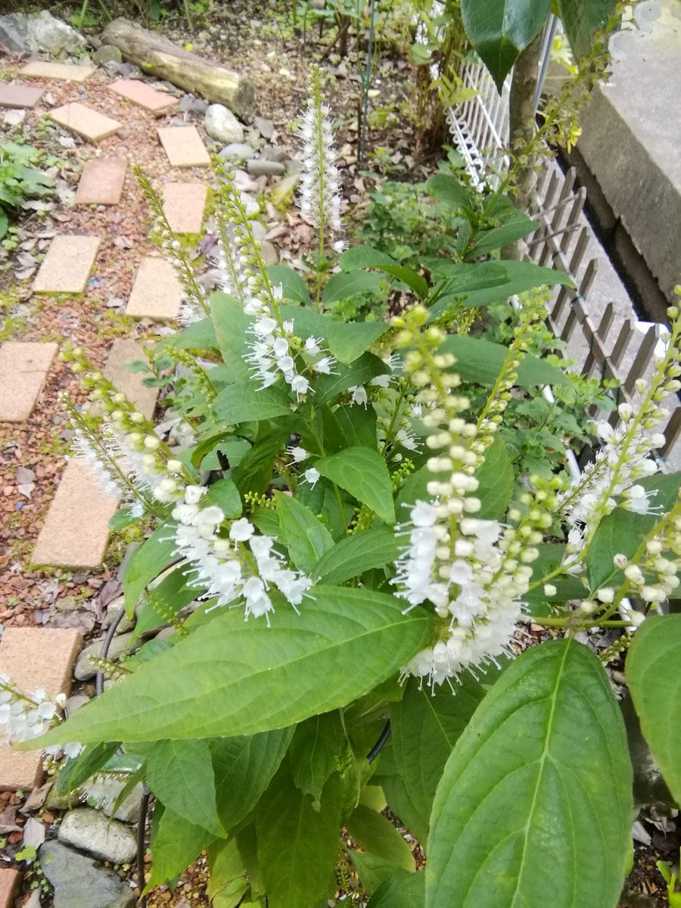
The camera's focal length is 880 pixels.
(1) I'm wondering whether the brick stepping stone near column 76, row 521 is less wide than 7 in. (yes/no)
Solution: yes
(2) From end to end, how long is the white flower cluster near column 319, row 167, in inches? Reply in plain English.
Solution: At its longest, the white flower cluster near column 319, row 167 measures roughly 6.6 in.
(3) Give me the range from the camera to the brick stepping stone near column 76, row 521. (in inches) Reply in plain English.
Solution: In this image, the depth of the brick stepping stone near column 76, row 521 is roughly 48.2 in.
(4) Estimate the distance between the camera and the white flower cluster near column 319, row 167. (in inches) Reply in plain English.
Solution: The estimated depth of the white flower cluster near column 319, row 167 from the camera is 31.2 in.
